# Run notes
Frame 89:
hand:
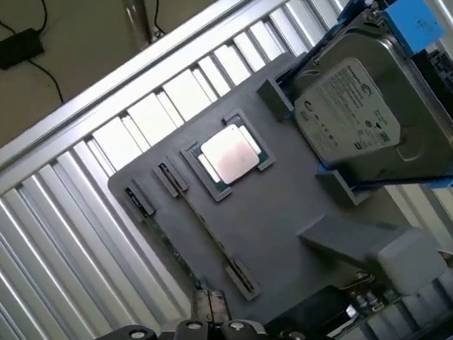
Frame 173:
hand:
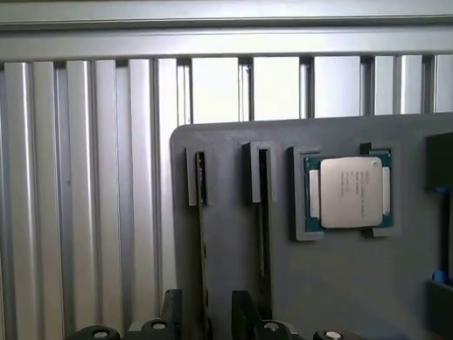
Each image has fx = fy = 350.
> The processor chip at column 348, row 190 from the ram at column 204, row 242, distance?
around 3.6 inches
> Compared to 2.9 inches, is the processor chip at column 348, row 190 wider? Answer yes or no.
no
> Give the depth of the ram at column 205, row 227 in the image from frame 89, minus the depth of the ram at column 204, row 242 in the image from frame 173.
4.0 inches
